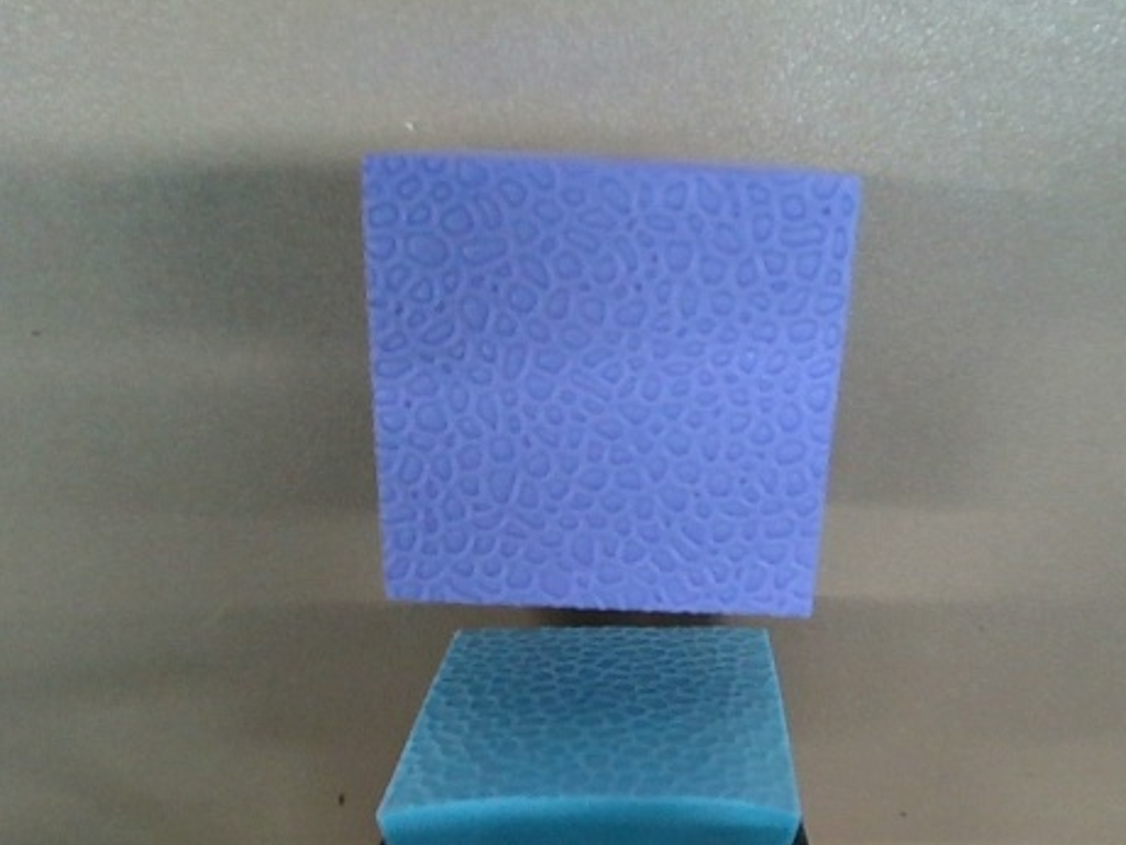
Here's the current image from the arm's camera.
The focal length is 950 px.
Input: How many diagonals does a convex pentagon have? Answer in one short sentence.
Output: A convex pentagon has five diagonals.
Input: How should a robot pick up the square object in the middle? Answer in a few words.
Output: Grip gently by opposite sides
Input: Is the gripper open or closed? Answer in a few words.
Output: Can't tell from this view
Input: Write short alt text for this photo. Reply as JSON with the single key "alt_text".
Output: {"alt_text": "A purple square with a pebbled texture on a dull metallic surface, with a blue textured gripper pad at the bottom edge"}
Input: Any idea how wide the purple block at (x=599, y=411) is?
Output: 58 mm
